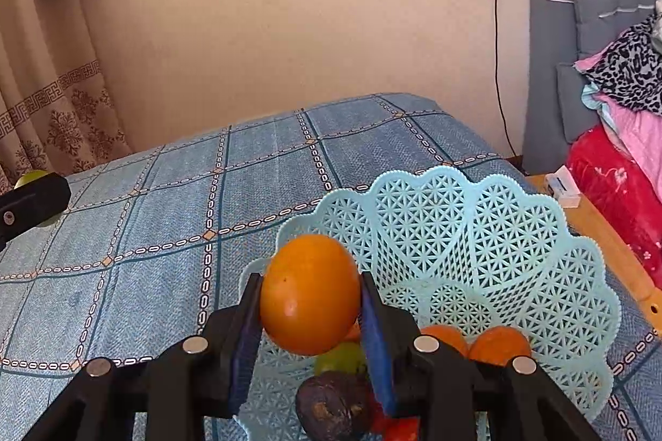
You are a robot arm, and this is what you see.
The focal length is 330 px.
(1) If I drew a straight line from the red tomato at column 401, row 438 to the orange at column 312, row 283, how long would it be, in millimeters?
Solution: Approx. 96mm.
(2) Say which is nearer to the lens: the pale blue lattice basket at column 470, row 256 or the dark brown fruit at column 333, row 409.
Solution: The dark brown fruit.
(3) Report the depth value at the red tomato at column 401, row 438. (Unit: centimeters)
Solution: Approx. 11.9cm.
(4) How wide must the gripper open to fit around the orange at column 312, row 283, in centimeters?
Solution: Approx. 3.2cm.
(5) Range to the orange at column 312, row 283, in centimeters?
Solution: Approx. 9.9cm.
